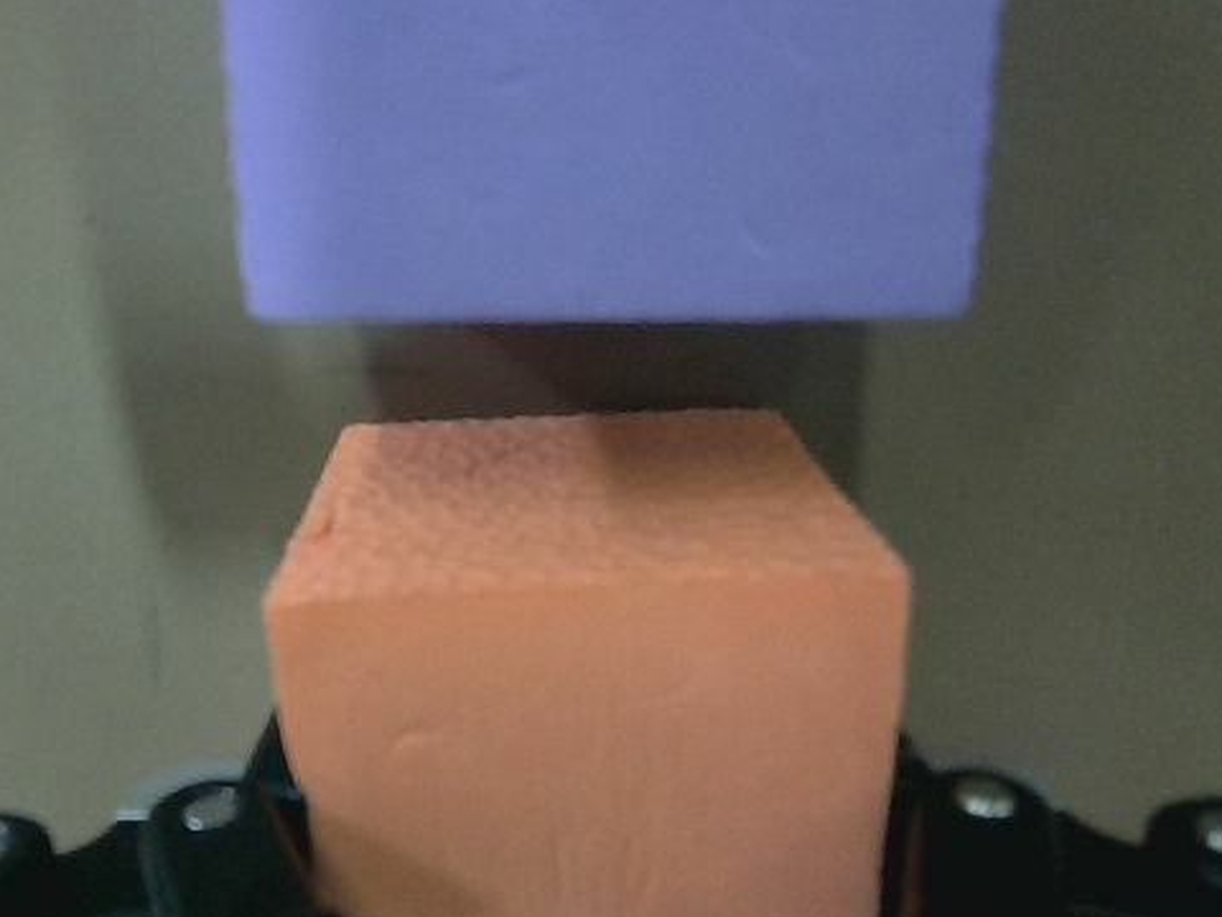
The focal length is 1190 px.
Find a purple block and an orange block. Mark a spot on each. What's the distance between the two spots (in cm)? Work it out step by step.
Purple block: at (591, 57), depth: about 9.2 cm
Orange block: at (591, 650), depth: about 10.8 cm
Gap across the image: about 4.9 cm
Depth gap = 10.8 - 9.2 = 1.6 cm
Distance = sqrt(gap across the image^2 + depth gap^2) = sqrt(4.9^2 + 1.6^2) = 5.2 cm
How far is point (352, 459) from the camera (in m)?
0.144
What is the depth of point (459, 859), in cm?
11.6
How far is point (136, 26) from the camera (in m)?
0.151
